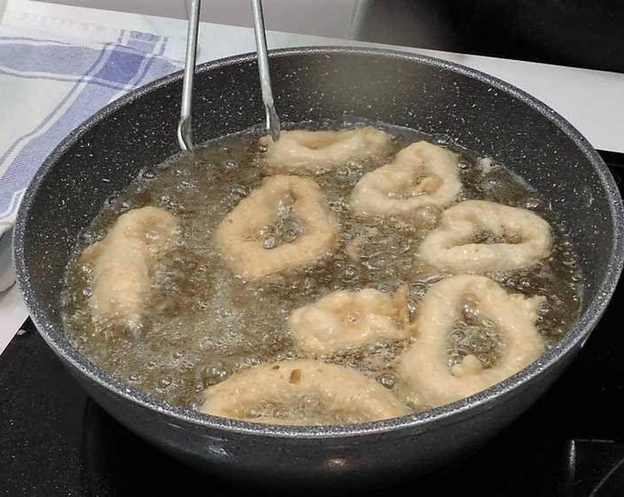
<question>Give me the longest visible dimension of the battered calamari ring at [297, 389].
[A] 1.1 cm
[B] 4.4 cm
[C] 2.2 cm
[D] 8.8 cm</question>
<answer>D</answer>
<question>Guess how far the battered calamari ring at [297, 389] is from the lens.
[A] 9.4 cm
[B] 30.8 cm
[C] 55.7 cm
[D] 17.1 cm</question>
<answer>C</answer>
